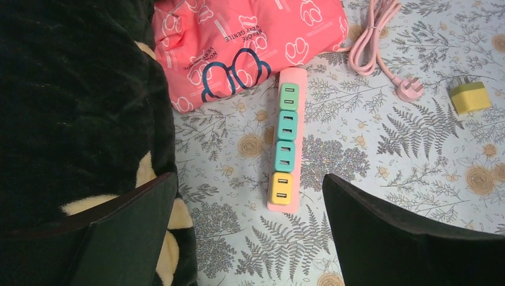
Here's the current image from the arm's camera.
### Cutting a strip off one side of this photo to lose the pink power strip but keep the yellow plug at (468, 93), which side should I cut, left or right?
Left.

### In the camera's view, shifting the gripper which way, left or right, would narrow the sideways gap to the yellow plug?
Right.

